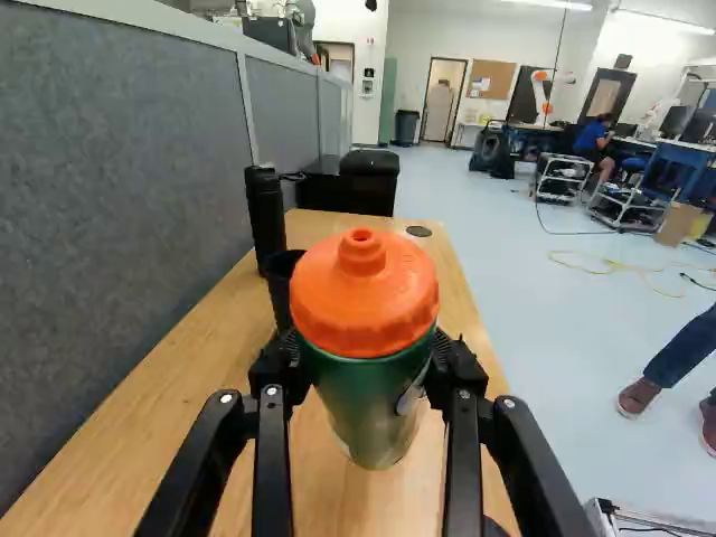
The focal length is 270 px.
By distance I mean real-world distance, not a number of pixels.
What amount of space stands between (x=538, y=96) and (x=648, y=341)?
5275 mm

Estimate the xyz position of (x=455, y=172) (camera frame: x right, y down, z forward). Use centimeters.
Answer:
(165.6, -202.1, 502.6)

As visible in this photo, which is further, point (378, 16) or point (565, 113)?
point (565, 113)

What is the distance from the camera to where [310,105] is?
1253 mm

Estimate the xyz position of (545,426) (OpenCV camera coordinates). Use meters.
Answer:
(0.760, 0.631, 1.131)

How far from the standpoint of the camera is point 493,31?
538.1 centimetres

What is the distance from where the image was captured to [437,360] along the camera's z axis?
0.475 ft

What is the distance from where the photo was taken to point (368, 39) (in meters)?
5.202

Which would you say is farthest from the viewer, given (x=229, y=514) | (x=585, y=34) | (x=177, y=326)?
(x=585, y=34)

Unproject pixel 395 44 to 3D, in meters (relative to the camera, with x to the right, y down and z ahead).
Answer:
(0.581, -5.010, 5.590)

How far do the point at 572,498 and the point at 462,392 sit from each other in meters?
0.049

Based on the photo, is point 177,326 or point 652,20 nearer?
point 177,326

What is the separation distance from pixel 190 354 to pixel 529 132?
6322 mm

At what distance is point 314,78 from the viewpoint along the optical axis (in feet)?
4.200

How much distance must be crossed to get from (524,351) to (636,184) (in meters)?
3.846

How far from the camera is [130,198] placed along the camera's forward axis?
41.4cm

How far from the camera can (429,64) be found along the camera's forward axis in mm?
5757

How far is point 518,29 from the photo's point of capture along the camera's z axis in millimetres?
5334

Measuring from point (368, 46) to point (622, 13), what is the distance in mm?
4893

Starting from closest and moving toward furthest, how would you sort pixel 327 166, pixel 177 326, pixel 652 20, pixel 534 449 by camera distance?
pixel 534 449
pixel 177 326
pixel 327 166
pixel 652 20

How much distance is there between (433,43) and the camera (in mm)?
5553

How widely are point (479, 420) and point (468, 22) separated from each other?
25.353ft

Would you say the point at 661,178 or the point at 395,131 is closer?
the point at 661,178
